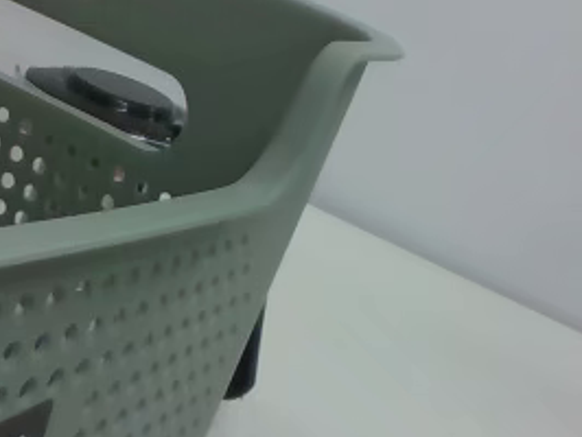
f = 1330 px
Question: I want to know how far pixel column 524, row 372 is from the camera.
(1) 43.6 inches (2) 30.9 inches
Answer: (2) 30.9 inches

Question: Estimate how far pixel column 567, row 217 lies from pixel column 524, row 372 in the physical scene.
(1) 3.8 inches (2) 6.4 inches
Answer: (2) 6.4 inches

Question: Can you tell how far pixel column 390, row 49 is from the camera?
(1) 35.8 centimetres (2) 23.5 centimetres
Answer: (1) 35.8 centimetres

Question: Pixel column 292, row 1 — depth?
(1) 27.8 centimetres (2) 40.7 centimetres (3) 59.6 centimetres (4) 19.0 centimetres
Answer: (2) 40.7 centimetres

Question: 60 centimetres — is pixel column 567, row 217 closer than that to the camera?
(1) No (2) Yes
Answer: (1) No

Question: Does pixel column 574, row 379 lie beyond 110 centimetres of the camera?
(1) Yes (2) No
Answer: (2) No

